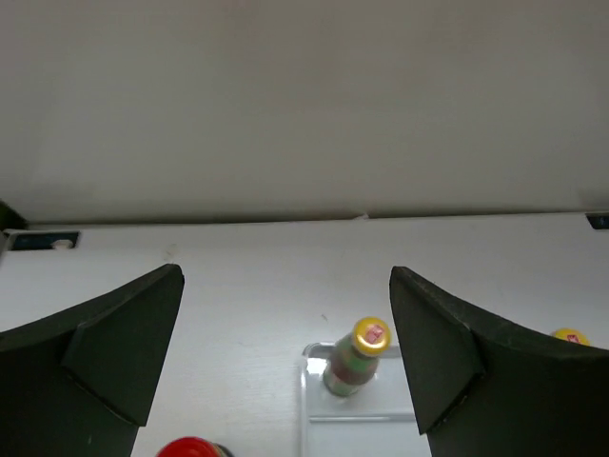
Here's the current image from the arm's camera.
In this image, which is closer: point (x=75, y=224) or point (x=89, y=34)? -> point (x=89, y=34)
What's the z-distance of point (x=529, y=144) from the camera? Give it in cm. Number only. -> 52.4
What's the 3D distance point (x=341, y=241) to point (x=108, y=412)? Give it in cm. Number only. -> 53.2
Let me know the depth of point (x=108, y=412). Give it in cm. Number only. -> 9.6
